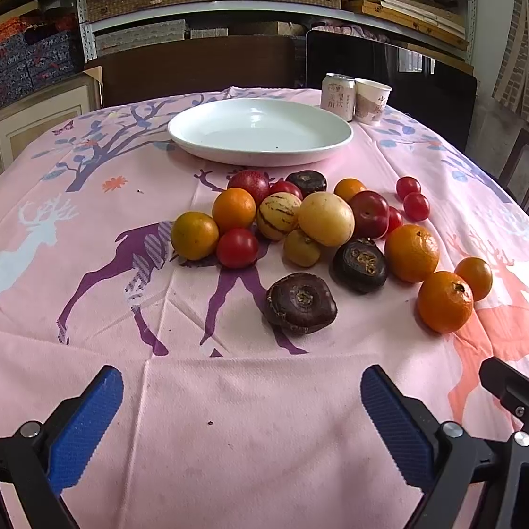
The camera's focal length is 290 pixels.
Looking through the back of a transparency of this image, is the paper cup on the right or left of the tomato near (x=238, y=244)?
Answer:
left
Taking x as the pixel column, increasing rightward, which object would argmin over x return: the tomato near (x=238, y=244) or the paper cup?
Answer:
the tomato
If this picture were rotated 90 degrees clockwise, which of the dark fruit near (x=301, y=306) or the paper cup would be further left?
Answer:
the dark fruit
